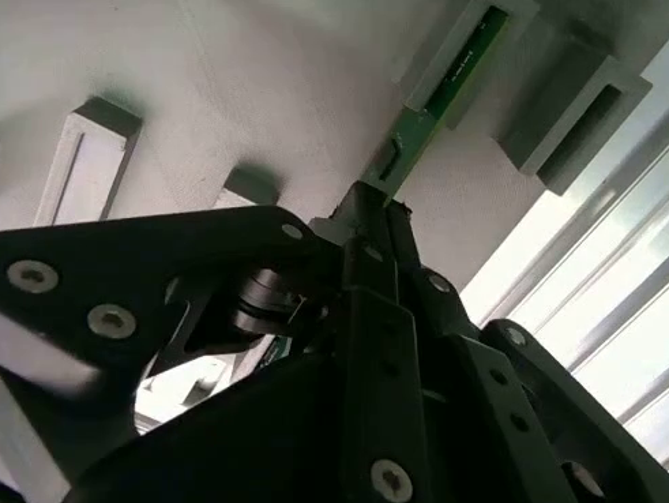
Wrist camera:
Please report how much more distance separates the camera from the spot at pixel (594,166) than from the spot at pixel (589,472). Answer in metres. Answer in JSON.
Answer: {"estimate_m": 0.078}
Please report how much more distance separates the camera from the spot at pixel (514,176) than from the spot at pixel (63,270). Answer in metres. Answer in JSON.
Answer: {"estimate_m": 0.094}
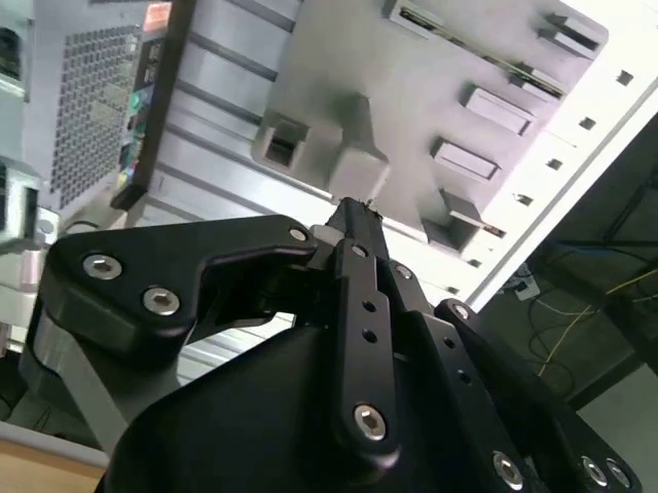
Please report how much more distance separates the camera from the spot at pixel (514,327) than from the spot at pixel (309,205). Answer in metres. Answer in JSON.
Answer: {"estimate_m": 1.148}
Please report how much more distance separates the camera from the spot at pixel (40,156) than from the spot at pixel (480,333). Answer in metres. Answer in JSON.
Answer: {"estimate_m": 0.097}
